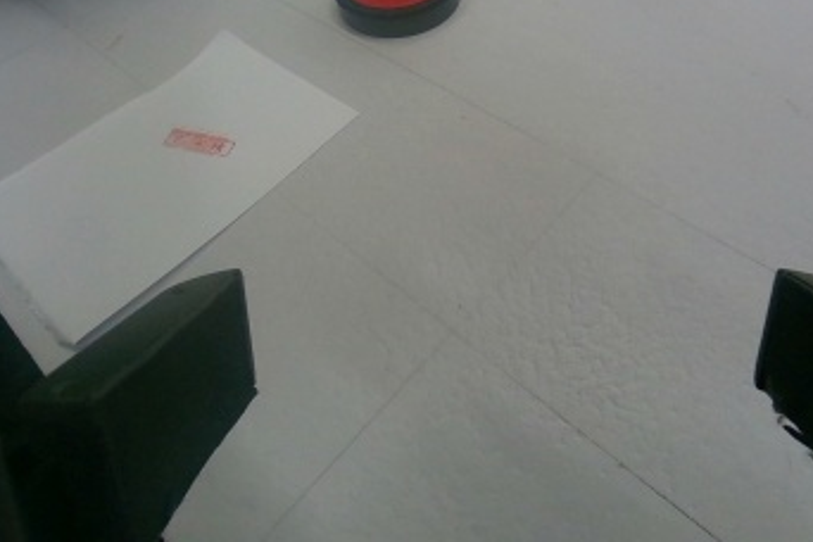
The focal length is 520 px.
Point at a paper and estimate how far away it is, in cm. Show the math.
Pixel: (91, 222)
Endpoints: (16, 278), (286, 72)
Size in pixels = sqrt((286 - 16)**2 + (278 - 72)**2) = 340 px
Physical size ~ 14.8 cm
Depth = focal length * physical size / size in pixels = 520 * 14.8 / 340 = 22.6 cm
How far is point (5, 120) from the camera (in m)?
0.259
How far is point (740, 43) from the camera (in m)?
0.250
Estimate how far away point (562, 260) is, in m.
0.196
